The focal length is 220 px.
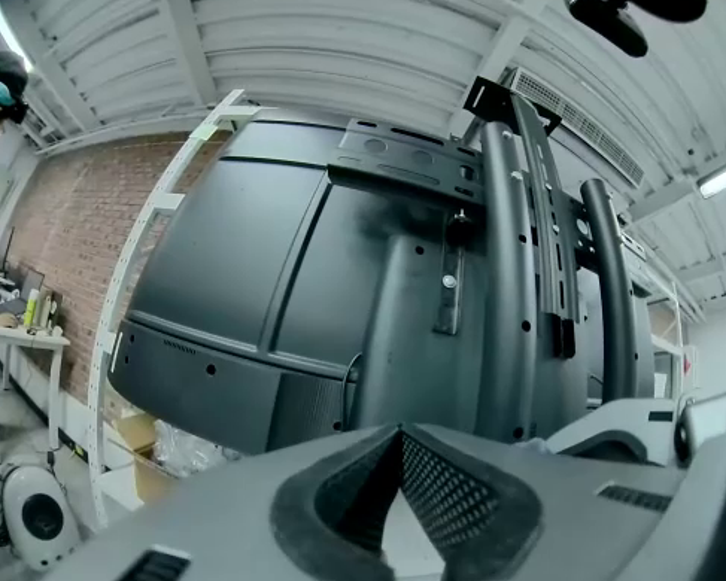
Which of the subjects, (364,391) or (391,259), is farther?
(391,259)

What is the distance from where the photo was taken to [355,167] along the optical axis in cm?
26.9

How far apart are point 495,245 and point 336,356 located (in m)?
0.220

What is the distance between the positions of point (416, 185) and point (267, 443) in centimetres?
34.4

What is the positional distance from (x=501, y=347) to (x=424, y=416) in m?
0.113

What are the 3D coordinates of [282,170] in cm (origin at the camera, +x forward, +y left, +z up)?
(37.9, 14.6, 21.4)

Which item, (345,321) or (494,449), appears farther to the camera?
(345,321)

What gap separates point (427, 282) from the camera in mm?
273

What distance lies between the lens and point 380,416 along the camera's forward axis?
0.213 meters

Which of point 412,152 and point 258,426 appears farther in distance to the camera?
point 412,152

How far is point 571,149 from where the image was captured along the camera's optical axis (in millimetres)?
989

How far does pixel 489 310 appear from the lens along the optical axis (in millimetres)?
190

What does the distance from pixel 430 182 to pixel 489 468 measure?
0.296 m

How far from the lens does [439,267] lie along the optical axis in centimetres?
28.2

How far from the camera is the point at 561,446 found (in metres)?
0.092

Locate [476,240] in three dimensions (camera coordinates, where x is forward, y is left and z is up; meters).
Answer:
(0.293, -0.159, 0.074)

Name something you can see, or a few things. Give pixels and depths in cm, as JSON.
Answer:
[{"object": "mounting rails", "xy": [544, 227], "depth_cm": 25.8}]

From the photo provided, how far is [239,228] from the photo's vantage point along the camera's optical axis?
13.05 inches
